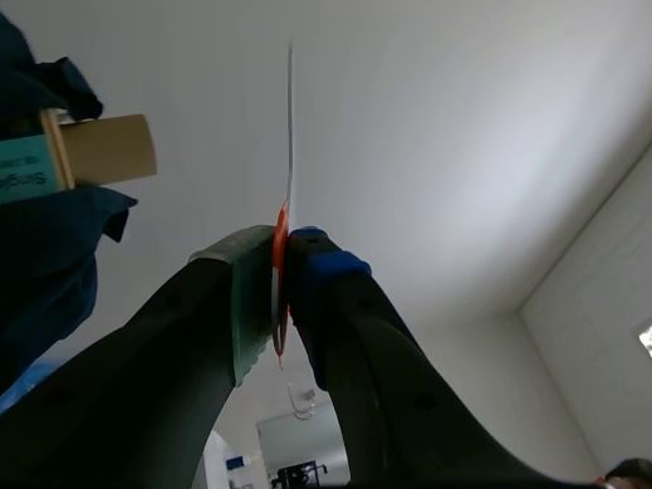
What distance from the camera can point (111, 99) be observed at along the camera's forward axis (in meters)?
1.007

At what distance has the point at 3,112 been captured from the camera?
0.510 metres

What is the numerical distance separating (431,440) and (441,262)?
1955 mm

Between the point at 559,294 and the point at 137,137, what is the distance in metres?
2.144

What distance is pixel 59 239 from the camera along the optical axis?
547mm

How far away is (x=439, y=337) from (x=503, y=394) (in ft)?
1.375

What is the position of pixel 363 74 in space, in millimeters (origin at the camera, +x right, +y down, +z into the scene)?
(86, -386, 1108)

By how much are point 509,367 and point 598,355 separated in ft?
1.777

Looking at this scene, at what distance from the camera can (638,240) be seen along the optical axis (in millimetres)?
1721

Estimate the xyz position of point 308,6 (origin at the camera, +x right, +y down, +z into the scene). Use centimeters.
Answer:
(-3.4, -46.2, 94.2)

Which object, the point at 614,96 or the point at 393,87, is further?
the point at 614,96

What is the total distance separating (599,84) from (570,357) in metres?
1.430

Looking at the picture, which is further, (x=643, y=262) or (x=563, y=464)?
(x=563, y=464)

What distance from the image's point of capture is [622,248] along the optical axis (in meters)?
1.805

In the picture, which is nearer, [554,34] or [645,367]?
[554,34]

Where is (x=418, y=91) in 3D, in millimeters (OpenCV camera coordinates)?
(227, -374, 1187)

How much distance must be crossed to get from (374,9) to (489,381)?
207.7 centimetres

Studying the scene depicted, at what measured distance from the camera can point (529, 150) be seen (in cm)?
147.7

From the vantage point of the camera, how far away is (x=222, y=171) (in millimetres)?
1262

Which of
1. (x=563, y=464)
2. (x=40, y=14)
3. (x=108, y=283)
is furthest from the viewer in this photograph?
(x=563, y=464)

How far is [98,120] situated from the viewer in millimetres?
589

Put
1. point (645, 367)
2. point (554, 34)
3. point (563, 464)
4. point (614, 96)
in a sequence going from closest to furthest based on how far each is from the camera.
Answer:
point (554, 34)
point (614, 96)
point (645, 367)
point (563, 464)

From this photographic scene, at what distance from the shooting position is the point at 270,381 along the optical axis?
257.9 cm
